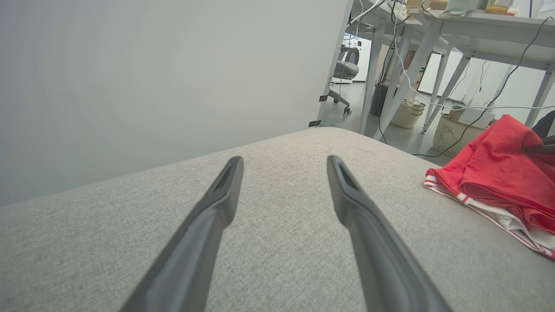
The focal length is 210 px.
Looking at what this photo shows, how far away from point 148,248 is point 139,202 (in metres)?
0.063

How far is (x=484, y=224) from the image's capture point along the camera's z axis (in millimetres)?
263

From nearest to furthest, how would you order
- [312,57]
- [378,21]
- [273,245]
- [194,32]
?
[273,245]
[194,32]
[312,57]
[378,21]

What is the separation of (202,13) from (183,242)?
0.451m

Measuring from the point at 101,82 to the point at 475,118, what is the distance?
179.7cm

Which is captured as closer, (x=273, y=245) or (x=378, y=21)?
(x=273, y=245)

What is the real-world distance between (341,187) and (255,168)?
0.707 ft

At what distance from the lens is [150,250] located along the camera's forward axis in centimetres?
15.7

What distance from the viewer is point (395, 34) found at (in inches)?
44.41

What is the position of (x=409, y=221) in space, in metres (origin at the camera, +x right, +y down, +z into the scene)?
(0.153, 0.083, 0.239)

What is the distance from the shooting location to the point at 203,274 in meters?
0.064

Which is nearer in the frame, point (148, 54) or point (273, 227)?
point (273, 227)

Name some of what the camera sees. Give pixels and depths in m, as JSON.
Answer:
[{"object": "cushion stand grey table legs", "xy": [390, 86], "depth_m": 1.175}, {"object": "garment", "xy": [494, 173], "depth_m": 0.291}]

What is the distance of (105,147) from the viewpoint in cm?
39.3

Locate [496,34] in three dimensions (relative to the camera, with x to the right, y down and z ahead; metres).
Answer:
(0.777, -0.405, 0.700)

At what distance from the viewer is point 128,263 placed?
145mm

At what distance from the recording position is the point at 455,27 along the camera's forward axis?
2.586 feet

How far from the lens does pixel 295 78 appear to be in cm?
62.0
